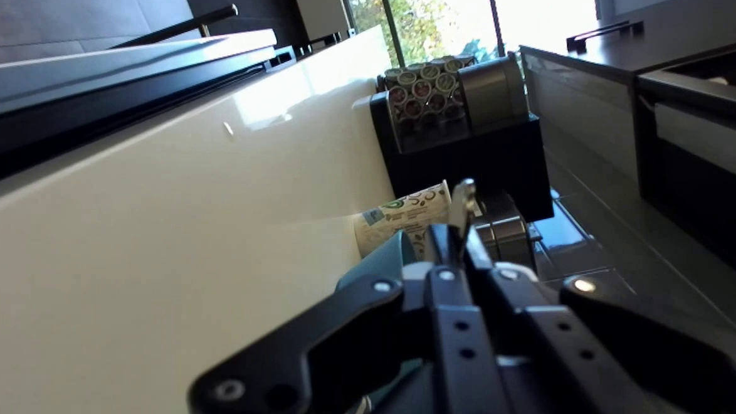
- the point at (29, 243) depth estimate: 0.126 m
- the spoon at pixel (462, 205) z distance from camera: 0.151 m
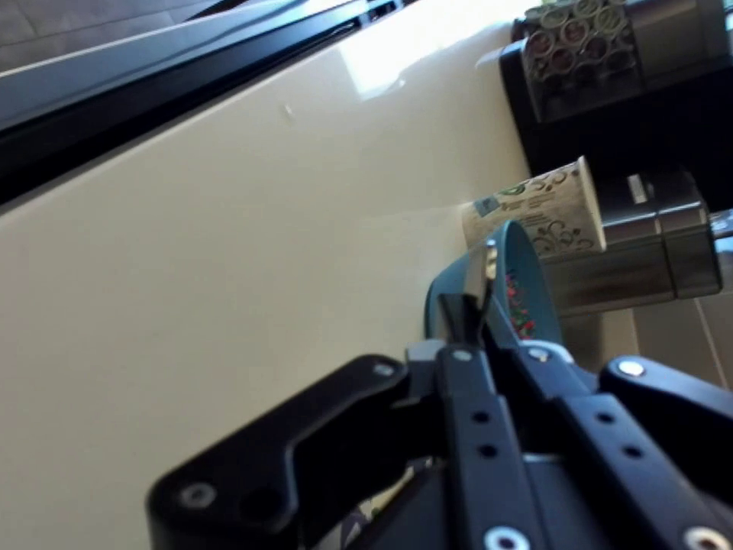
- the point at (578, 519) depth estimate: 0.082 m
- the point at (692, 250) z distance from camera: 0.657 m
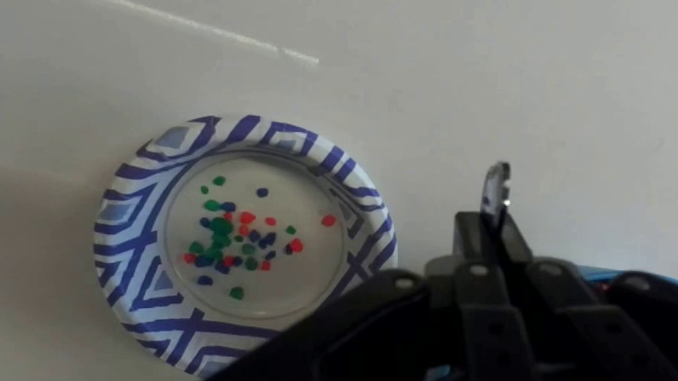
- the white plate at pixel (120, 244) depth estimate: 0.270 m
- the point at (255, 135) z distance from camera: 0.246 m
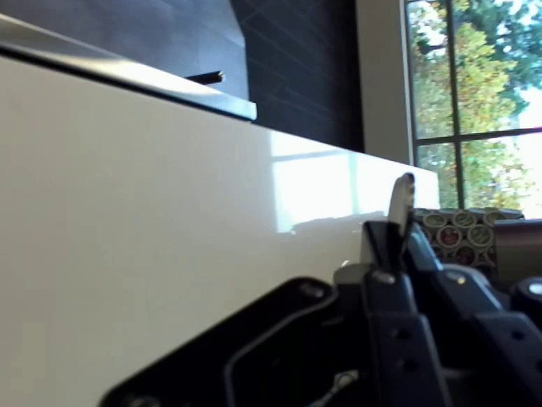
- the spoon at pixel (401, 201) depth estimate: 0.151 m
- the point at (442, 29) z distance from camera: 3.949 m
